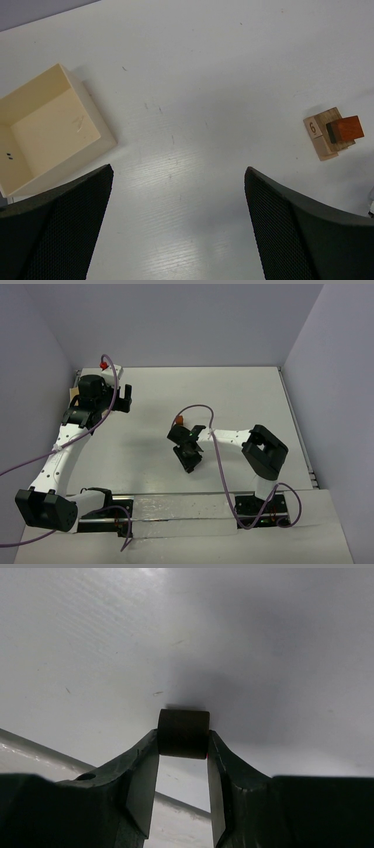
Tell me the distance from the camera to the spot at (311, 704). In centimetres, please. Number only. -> 13.0
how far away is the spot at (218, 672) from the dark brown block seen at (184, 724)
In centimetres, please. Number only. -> 3.7
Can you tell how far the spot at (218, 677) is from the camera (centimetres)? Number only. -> 12.6
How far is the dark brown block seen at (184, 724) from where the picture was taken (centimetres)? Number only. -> 13.6
